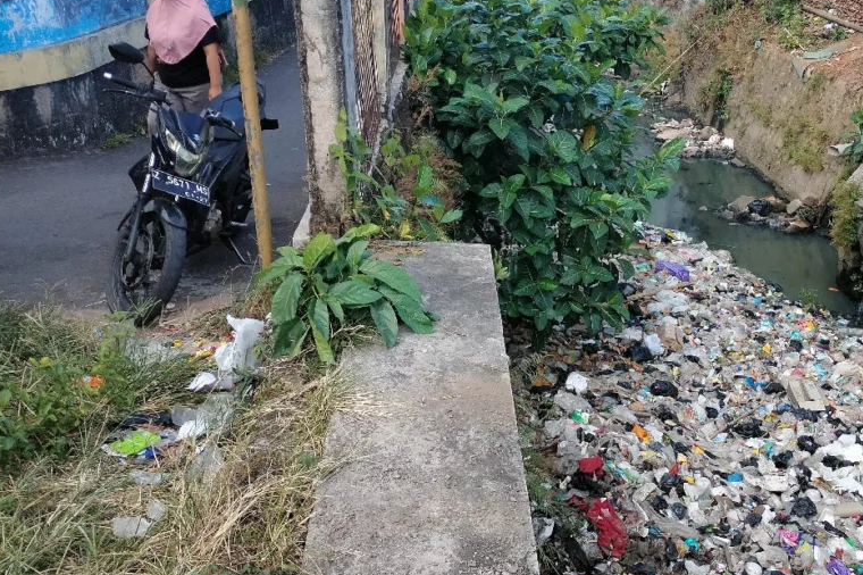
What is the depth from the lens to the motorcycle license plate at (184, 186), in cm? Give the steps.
Opposite edges: (152, 179), (209, 197)
Actual span across the view ≈ 25.0 cm
Span in pixels = √((209 − 152)² + (197 − 179)²) = 60 px
Focal length ≈ 910 px
Distance from the camera = focal length × actual span ÷ span in pixels = 910 × 25.0 ÷ 60 = 379.2 cm
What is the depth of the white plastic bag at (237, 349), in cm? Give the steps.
Opposite edges: (248, 318), (236, 374)
Actual span across the view ≈ 19.2 cm
Span in pixels = √((248 − 236)² + (374 − 318)²) = 57 px
Distance from the camera = focal length × actual span ÷ span in pixels = 910 × 19.2 ÷ 57 = 306.5 cm
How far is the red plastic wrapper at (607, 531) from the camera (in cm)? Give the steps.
Opposite edges: (596, 498), (620, 556)
Actual span across the view ≈ 26.3 cm
Span in pixels = √((620 − 596)² + (556 − 498)²) = 63 px
Distance from the camera = focal length × actual span ÷ span in pixels = 910 × 26.3 ÷ 63 = 379.9 cm
